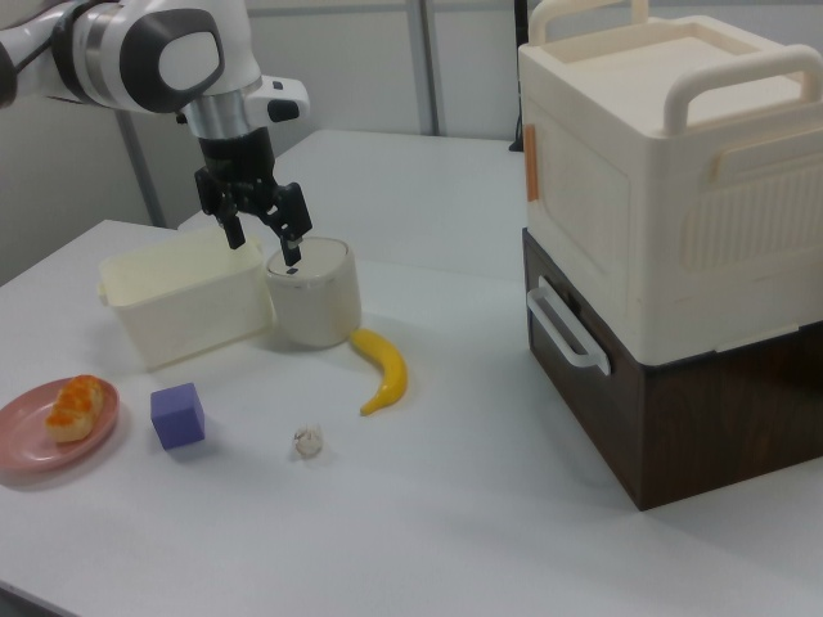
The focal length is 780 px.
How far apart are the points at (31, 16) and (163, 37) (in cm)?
15.5
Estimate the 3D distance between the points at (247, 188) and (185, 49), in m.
0.200
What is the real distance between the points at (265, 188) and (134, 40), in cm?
22.6
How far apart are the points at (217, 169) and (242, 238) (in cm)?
14.1
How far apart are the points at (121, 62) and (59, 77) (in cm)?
9.2
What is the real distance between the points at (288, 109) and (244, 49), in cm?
7.3
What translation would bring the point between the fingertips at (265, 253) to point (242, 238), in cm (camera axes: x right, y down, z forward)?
-3.3, -2.1, 2.3
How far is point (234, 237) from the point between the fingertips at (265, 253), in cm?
4.7
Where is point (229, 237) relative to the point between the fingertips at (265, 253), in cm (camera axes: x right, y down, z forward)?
-4.5, -2.1, 0.3
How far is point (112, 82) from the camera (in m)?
0.697
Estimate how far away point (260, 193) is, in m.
0.870
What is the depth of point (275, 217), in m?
0.887
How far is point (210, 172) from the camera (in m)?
0.860
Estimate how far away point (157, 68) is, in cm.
68.9
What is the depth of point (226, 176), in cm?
84.7
